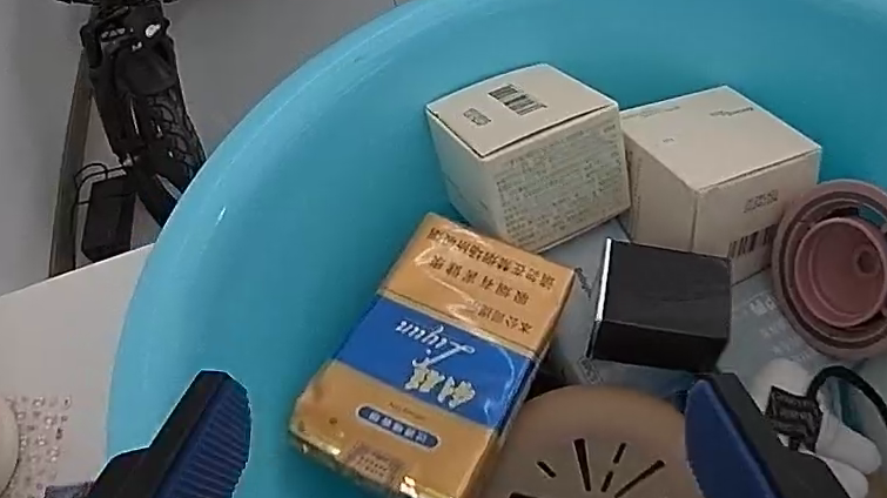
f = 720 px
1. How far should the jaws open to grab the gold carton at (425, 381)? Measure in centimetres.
5.3 centimeters
